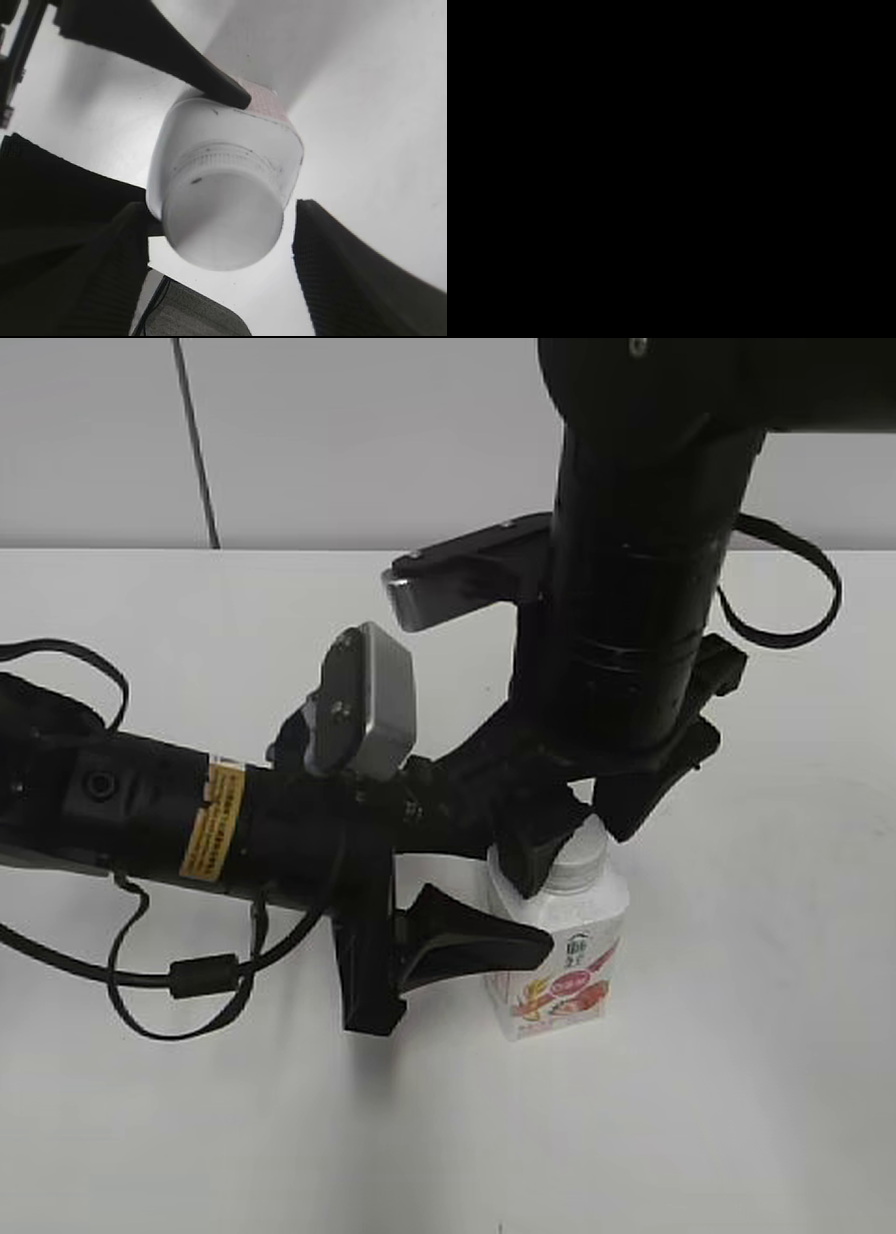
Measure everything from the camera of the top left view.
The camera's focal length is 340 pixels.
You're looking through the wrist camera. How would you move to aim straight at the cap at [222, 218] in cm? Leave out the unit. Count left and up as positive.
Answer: (0.0, 1.2)
